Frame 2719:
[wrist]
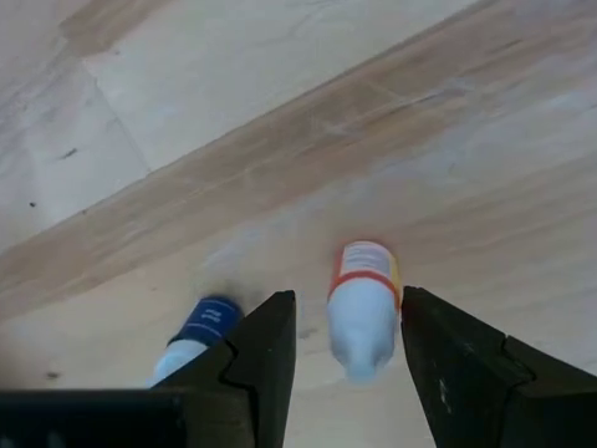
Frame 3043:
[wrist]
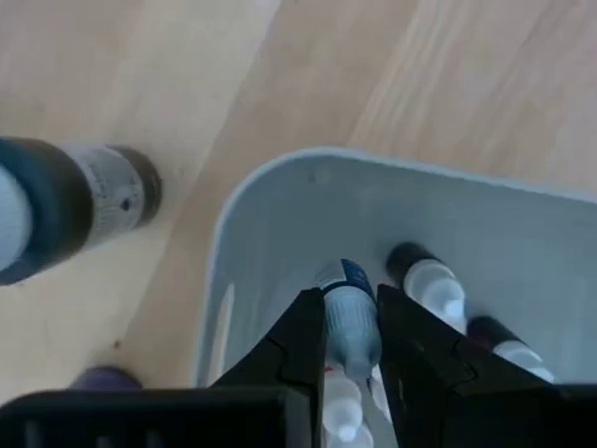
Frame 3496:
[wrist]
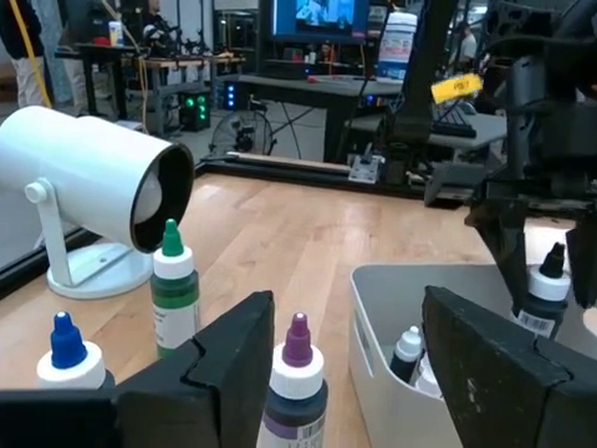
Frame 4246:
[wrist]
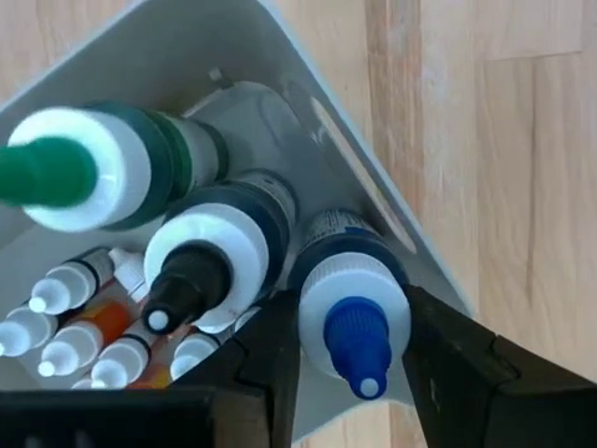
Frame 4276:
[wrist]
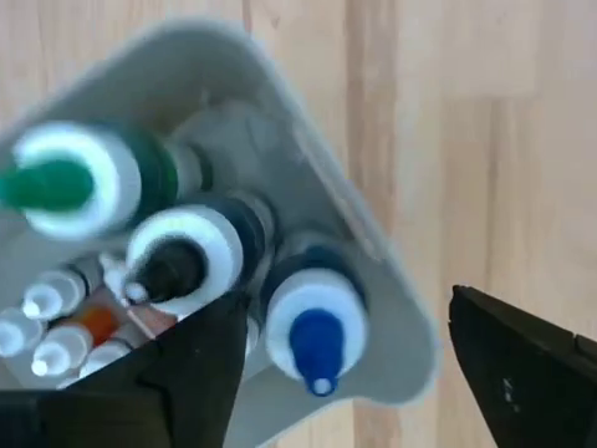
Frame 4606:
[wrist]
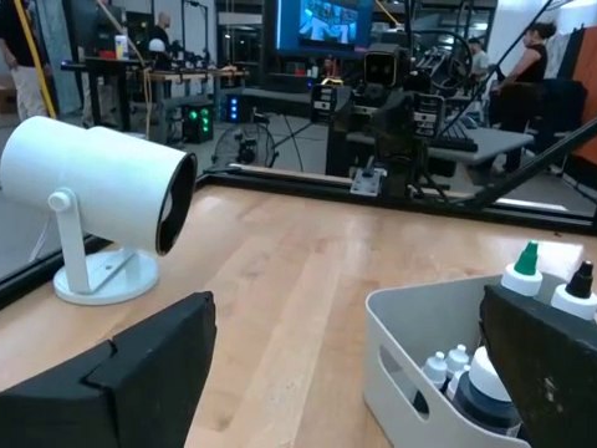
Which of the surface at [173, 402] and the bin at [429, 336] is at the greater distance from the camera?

bin at [429, 336]

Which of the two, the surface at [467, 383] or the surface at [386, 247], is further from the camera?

surface at [386, 247]

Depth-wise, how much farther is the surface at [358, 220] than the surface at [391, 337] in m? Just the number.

0.408

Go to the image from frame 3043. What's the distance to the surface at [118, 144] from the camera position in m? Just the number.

0.168

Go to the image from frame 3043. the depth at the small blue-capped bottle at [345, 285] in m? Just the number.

0.107

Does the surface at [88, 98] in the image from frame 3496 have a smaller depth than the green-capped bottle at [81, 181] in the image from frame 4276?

No.

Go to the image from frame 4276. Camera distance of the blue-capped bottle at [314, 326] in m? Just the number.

0.110

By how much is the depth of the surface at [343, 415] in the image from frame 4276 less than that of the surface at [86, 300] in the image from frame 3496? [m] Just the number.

0.179

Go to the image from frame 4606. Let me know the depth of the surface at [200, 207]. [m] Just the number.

0.679

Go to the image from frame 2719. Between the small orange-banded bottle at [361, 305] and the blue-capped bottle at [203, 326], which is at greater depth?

blue-capped bottle

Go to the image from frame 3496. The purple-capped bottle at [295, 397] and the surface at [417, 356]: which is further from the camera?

surface at [417, 356]

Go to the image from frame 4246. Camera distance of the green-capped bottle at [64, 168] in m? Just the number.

0.088

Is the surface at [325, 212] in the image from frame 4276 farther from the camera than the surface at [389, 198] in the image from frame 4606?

No.

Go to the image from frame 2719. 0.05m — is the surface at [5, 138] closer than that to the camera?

No.

